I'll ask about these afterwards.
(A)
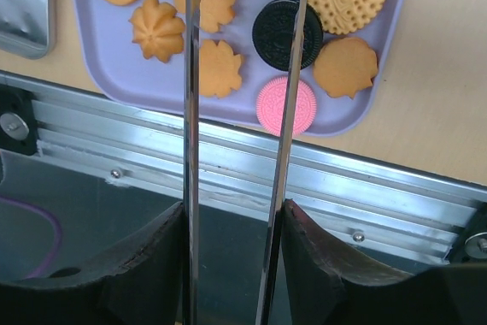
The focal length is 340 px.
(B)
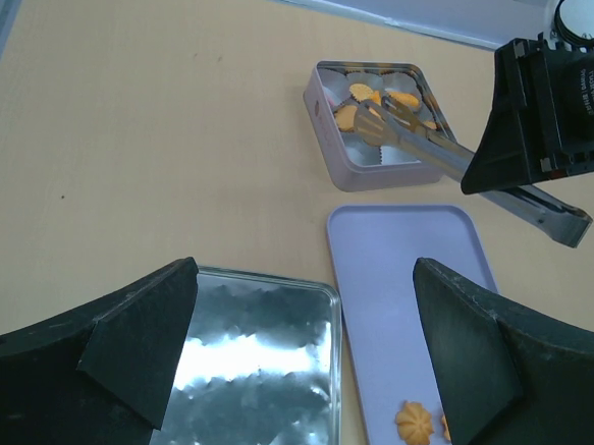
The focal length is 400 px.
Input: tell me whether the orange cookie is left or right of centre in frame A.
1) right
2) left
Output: 2
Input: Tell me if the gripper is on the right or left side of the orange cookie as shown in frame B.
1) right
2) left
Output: 2
